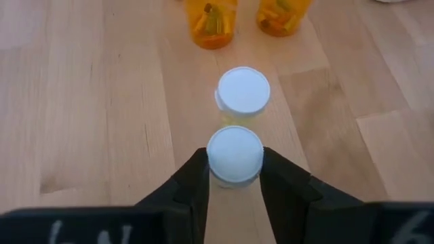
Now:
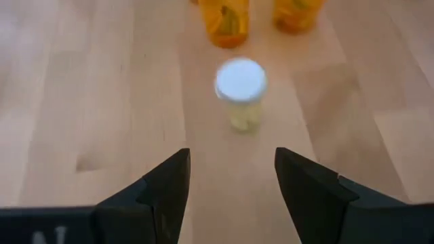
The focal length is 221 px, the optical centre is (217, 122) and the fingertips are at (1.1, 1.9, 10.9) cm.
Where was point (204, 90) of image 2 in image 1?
[188, 94]
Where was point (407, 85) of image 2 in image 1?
[383, 90]
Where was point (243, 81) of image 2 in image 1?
[248, 93]
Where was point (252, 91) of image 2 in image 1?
[259, 104]
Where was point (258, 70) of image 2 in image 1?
[263, 80]
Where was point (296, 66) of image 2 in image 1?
[282, 70]
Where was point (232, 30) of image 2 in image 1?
[217, 29]
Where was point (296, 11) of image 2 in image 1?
[281, 13]
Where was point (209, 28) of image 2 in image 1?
[193, 27]
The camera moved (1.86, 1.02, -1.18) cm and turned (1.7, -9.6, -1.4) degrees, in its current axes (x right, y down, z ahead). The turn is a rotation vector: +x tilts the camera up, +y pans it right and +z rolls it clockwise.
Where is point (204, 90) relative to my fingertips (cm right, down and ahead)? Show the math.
In image 1: (188, 94)
Lens distortion: small
Without the rotation = (188, 94) rotated by (-1.7, 9.6, 1.4) degrees = (226, 101)
Disparity in x = 226 - 204 = 22 px
Pixels from centre = 226 - 217 = 9 px
Depth = (focal length * move right - pixels from centre * move ahead) / disparity = (221 * 1.86 - 9 * (-1.18)) / 22 = (411.06 - (-10.62)) / 22 = 421.68 / 22 = 19.2 cm
Right of the camera = (x - centre x) * depth / focal length = (204 - 217) * 19.2 / 221 = -1.1 cm
Down from the camera = (y - centre y) * depth / focal length = (90 - 122) * 19.2 / 221 = -2.8 cm
Offset = (right, down, depth) - fingertips = (-1.1, -2.8, 19.2) - (1.1, 1.9, 10.9) = (-2.2, -4.7, 8.3) cm
Between the fingers? no
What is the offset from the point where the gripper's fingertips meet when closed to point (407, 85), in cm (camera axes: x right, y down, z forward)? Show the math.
In image 1: (383, 90)
Lens distortion: small
Without the rotation = (383, 90) rotated by (-1.7, 9.6, 1.4) degrees = (450, 97)
Disparity in x = 450 - 407 = 43 px
Pixels from centre = 450 - 217 = 233 px
Depth = (focal length * move right - pixels from centre * move ahead) / disparity = (221 * 1.86 - 233 * (-1.18)) / 43 = (411.06 - (-274.94)) / 43 = 686 / 43 = 16.0 cm
Right of the camera = (x - centre x) * depth / focal length = (407 - 217) * 16.0 / 221 = 13.8 cm
Down from the camera = (y - centre y) * depth / focal length = (85 - 122) * 16.0 / 221 = -2.7 cm
Offset = (right, down, depth) - fingertips = (13.8, -2.7, 16.0) - (1.1, 1.9, 10.9) = (12.7, -4.6, 5.1) cm
Between the fingers? no
